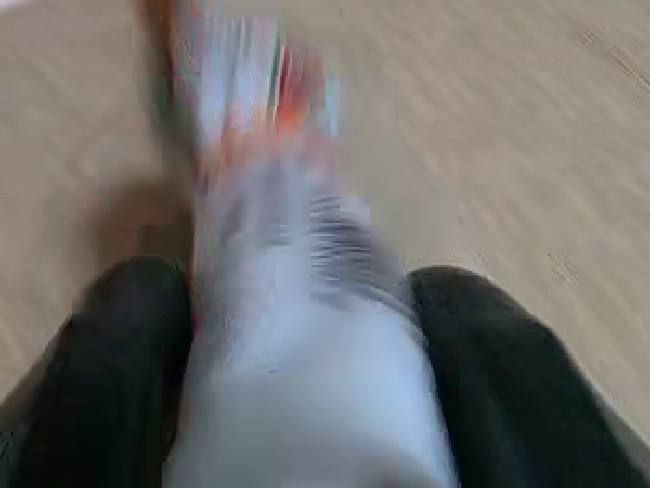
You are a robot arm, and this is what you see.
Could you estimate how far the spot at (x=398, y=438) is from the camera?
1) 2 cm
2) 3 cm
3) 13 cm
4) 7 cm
4)
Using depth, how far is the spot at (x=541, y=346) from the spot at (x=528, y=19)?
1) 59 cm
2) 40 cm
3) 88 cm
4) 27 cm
4)
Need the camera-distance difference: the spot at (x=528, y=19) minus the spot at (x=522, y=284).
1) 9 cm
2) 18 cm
1)
